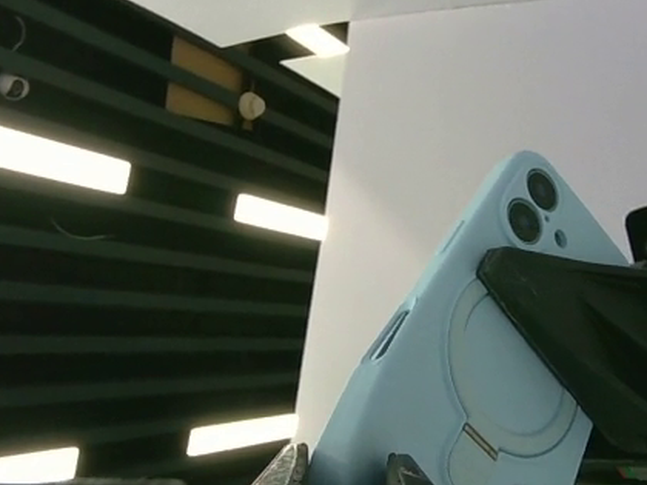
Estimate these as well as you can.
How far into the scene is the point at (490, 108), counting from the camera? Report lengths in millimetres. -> Maybe 667 mm.
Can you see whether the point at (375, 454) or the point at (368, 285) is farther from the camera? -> My answer is the point at (368, 285).
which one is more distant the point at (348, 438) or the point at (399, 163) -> It would be the point at (399, 163).
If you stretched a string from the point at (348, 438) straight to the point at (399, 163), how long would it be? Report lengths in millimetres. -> Approximately 602 mm.
